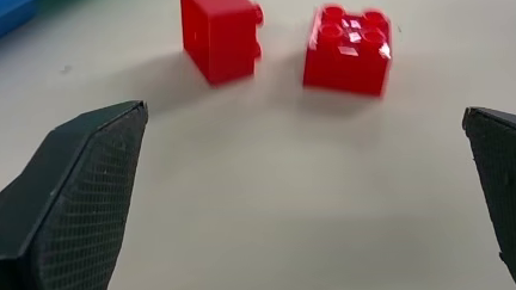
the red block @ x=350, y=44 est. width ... 0.03 m
